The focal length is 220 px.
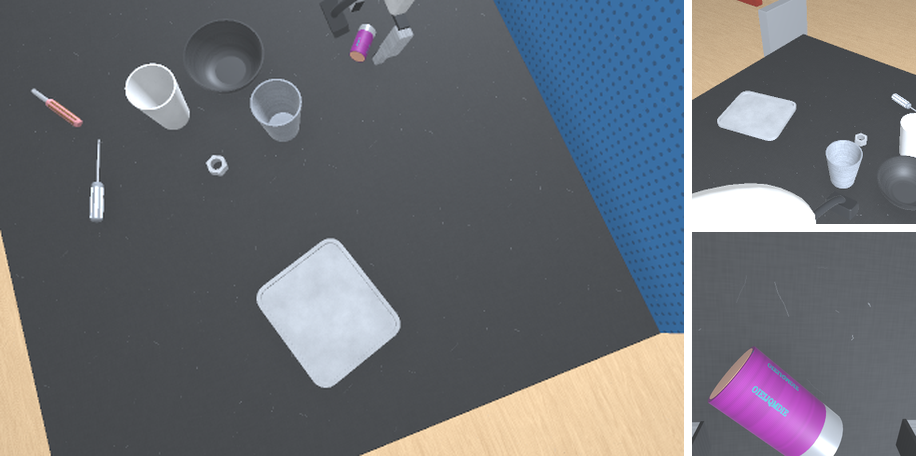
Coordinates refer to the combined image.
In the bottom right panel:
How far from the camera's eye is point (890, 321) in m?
0.133

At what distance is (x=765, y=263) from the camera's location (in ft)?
0.370

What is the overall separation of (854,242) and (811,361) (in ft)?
0.226

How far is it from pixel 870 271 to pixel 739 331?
0.079 m

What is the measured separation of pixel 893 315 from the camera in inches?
5.20

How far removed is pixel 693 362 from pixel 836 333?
80mm

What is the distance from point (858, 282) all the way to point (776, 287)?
1.78 inches

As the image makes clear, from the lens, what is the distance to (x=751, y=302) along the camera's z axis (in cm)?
11.6

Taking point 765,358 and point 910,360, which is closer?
point 765,358

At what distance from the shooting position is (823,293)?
12.2 cm

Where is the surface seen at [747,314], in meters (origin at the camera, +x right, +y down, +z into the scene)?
(-0.030, -0.016, 0.117)

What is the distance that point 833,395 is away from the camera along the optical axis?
13.6 cm

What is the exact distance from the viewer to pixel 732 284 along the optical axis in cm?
11.2

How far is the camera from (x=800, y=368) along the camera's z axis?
12.9 cm

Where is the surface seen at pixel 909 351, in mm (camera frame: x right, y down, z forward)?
(66, 5, 140)

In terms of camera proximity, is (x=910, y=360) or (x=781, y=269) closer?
(x=781, y=269)

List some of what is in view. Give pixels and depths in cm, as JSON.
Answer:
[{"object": "battery", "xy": [776, 407], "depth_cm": 9.6}]
